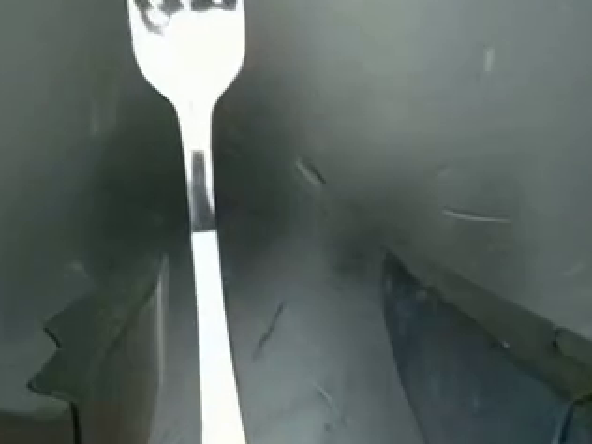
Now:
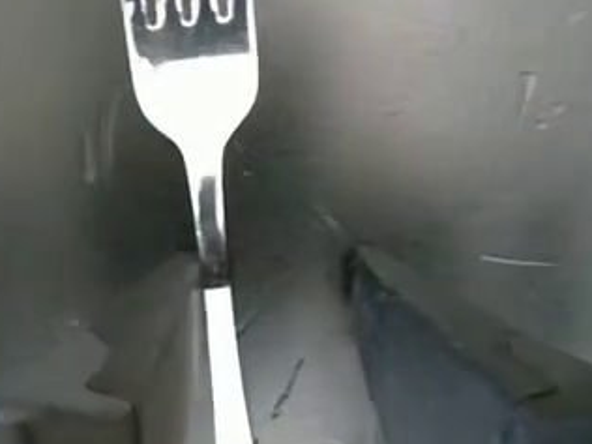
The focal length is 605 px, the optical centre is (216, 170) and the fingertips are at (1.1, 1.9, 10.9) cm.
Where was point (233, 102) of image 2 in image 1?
[223, 58]
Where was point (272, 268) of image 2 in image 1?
[256, 222]
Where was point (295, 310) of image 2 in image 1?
[277, 259]
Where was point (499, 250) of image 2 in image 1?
[458, 205]
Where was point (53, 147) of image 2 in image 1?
[58, 118]
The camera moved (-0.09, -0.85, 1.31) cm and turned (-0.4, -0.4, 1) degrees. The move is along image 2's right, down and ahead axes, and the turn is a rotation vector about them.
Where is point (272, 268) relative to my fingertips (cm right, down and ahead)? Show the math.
Match in image 1: (256, 222)
Lens distortion: small
With the camera's turn undone = (256, 222) rotated by (0.4, 0.4, -1) degrees = (261, 217)
Disparity in y = 217 - 268 = -51 px
Pixels from centre = 217 - 170 = 47 px
Depth = (focal length * move down - pixels from centre * move ahead) / disparity = (605 * (-0.85) - 47 * 1.31) / (-51) = (-514.25 - 61.57) / (-51) = -575.82 / (-51) = 11.3 cm
Right of the camera = (x - centre x) * depth / focal length = (272 - 216) * 11.3 / 605 = 1.0 cm
Down from the camera = (y - centre y) * depth / focal length = (268 - 170) * 11.3 / 605 = 1.8 cm
From the fingertips = (right, down, depth) - fingertips = (1.0, 1.8, 11.3) - (1.1, 1.9, 10.9) = (-0.1, -0.1, 0.4) cm
If I closed now, would that point be between the fingertips? yes
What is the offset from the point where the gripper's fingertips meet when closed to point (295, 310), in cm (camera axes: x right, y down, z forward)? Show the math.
Match in image 1: (277, 259)
Lens distortion: small
With the camera's turn undone = (277, 259) rotated by (0.4, 0.4, -1) degrees = (283, 254)
Disparity in y = 254 - 310 = -56 px
Pixels from centre = 254 - 170 = 84 px
Depth = (focal length * move down - pixels from centre * move ahead) / disparity = (605 * (-0.85) - 84 * 1.31) / (-56) = (-514.25 - 110.04) / (-56) = -624.29 / (-56) = 11.1 cm
Right of the camera = (x - centre x) * depth / focal length = (295 - 216) * 11.1 / 605 = 1.4 cm
Down from the camera = (y - centre y) * depth / focal length = (310 - 170) * 11.1 / 605 = 2.6 cm
From the fingertips = (right, down, depth) - fingertips = (1.4, 2.6, 11.1) - (1.1, 1.9, 10.9) = (0.3, 0.7, 0.2) cm
If I closed now, would that point be between the fingertips? yes
